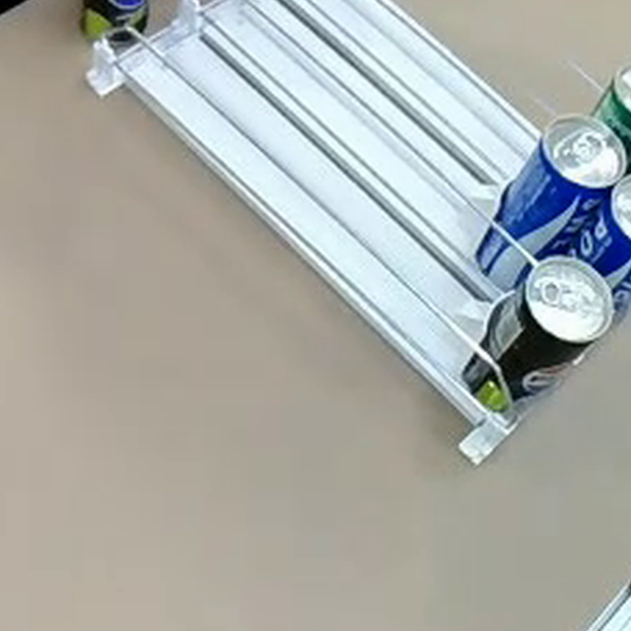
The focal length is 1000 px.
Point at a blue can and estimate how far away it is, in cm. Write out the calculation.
Location: (577, 161)
Endpoints: (515, 181), (582, 225)
Apparent span = sqrt((582 - 515)**2 + (225 - 181)**2) = 80 px
Real span ~ 4.8 cm
Depth = focal length * real span / apparent span = 1000 * 4.8 / 80 = 60.0 cm
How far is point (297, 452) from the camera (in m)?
0.599
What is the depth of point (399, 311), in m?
0.642
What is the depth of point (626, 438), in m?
0.663
